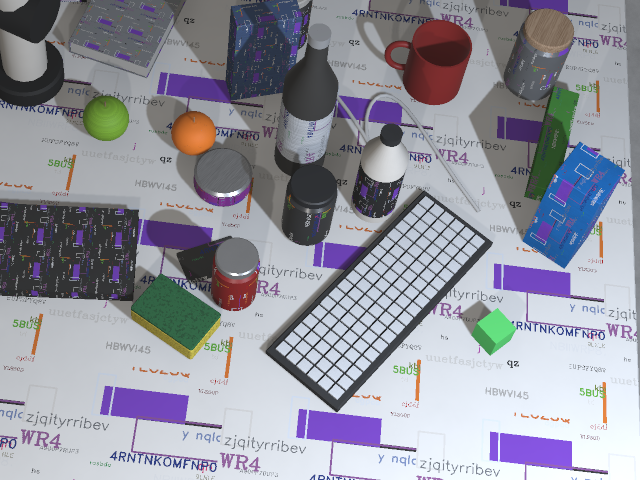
### Work out how far the spot at pixel (210, 132) is from the block at (493, 331).
a: 0.91 meters
b: 1.66 meters
c: 0.50 meters
c

### The block at (493, 331) is how far from the camera?
a: 1.89 meters
b: 0.90 meters
c: 1.31 meters
a

### How far away from the viewer does the spot at pixel (42, 355) sit?
a: 1.85 meters
b: 2.95 meters
a

### If you measured straight from the spot at pixel (387, 423) to the spot at pixel (51, 85) with a ruler, what would you get?
a: 1.43 meters
b: 0.71 meters
b

### How far from the camera would you say the box at (572, 204) is?
a: 0.30 meters
b: 0.56 meters
c: 1.02 meters
d: 1.87 meters
d

### How far off is the mug at (436, 50) from whoever took this picture?
a: 1.26 meters
b: 2.14 meters
c: 0.43 meters
d: 0.74 meters
b

